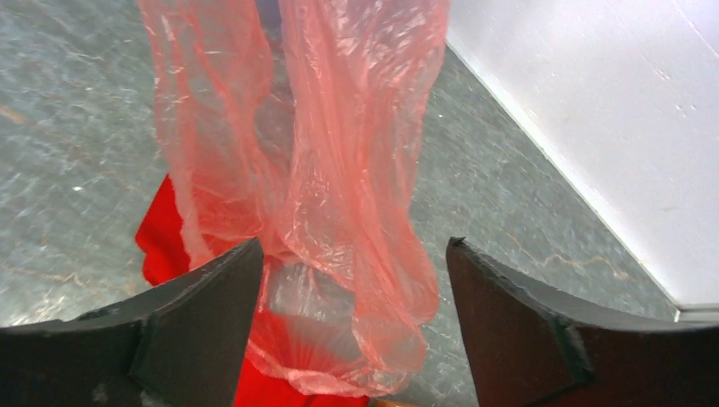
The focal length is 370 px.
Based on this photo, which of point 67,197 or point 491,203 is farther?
point 491,203

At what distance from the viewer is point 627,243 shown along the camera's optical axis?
0.634 meters

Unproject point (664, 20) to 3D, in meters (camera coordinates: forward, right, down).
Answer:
(0.445, 0.374, -0.225)

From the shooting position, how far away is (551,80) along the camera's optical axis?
0.566 meters

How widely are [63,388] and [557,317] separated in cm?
8.4

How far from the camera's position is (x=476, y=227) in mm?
510

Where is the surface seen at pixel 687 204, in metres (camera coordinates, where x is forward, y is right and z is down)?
(0.551, 0.500, 0.000)

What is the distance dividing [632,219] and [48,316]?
79.3cm

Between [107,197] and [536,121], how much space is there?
24.37 inches

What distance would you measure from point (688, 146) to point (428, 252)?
15.69 inches

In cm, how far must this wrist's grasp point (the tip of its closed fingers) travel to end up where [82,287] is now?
29.5

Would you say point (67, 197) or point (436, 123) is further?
point (436, 123)

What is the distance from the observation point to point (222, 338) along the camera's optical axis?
10.5 cm

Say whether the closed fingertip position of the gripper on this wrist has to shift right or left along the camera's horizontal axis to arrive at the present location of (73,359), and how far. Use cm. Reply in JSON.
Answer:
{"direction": "left", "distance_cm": 3.8}

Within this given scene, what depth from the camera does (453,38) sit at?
24.04 inches

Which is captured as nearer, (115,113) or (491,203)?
(115,113)

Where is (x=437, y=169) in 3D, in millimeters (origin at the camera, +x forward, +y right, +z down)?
(514, 112, -50)

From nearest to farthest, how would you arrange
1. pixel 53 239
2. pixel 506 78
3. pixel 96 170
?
pixel 53 239
pixel 96 170
pixel 506 78

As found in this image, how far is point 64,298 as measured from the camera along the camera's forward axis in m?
0.308

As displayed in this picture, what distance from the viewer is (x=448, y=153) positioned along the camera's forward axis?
53.1 centimetres

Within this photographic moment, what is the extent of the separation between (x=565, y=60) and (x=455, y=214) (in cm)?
28.7

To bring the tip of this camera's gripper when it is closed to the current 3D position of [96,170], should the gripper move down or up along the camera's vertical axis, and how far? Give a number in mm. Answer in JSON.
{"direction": "up", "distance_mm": 50}

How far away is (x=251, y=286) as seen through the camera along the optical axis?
0.430ft

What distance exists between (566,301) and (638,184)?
638 millimetres

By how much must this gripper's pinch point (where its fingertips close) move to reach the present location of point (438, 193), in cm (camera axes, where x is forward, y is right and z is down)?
(35.2, 11.2, -3.2)

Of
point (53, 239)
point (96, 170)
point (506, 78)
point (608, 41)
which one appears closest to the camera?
point (53, 239)

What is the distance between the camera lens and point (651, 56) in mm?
472
